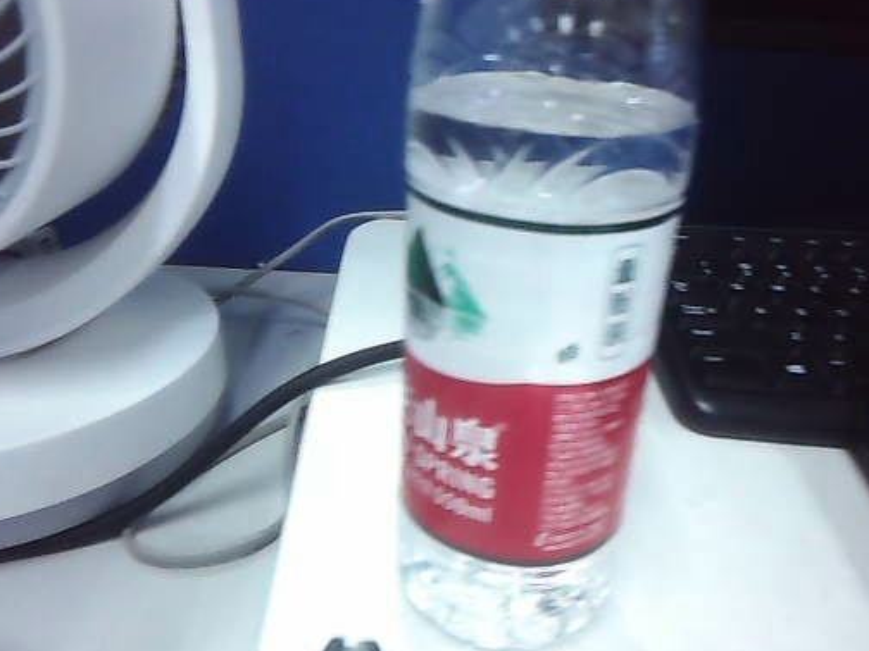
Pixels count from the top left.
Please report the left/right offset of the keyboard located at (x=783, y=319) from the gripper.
Right by 16.5 centimetres.
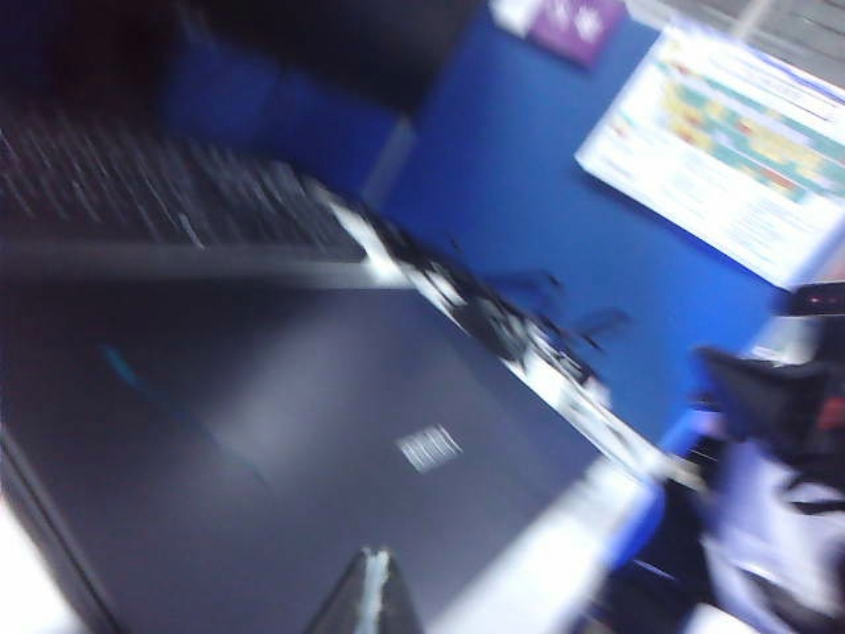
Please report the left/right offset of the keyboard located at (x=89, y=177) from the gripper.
Left by 20.7 centimetres.
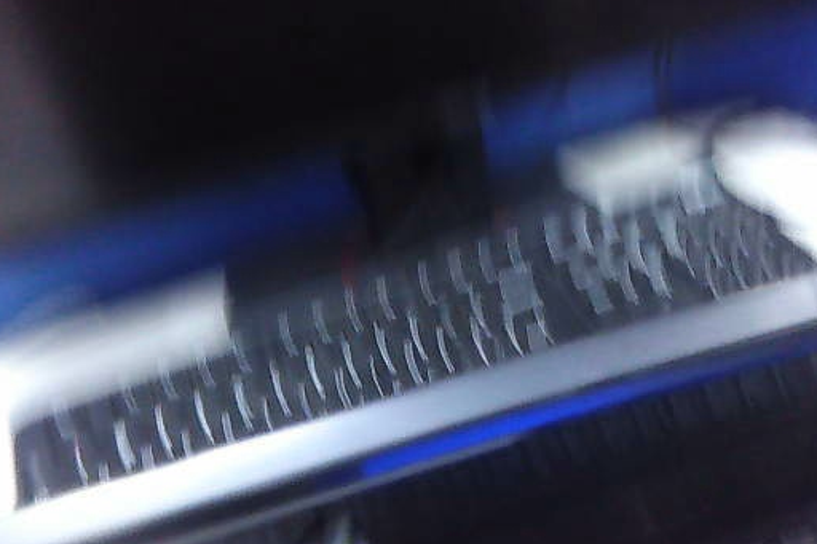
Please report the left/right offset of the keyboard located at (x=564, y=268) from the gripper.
Right by 9.7 centimetres.
